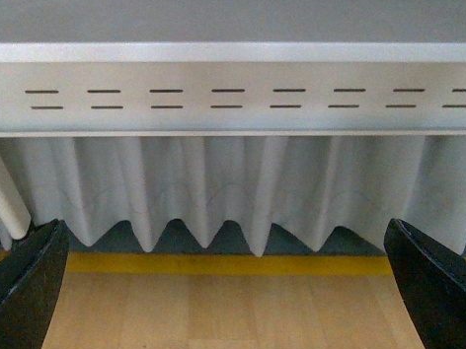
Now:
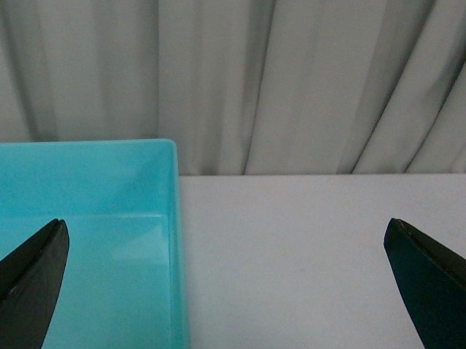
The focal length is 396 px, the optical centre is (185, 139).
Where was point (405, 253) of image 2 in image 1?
on the gripper
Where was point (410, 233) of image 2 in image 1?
on the gripper
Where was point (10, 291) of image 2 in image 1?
on the gripper
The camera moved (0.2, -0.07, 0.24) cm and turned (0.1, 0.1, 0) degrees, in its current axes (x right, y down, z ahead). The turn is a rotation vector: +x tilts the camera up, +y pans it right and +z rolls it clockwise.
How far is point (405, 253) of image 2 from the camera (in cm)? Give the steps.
In image 1: it moves with the camera, so can't triangulate
Depth ≈ 9.2 cm
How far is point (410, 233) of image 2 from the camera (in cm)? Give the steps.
In image 1: it moves with the camera, so can't triangulate
Depth ≈ 9.1 cm
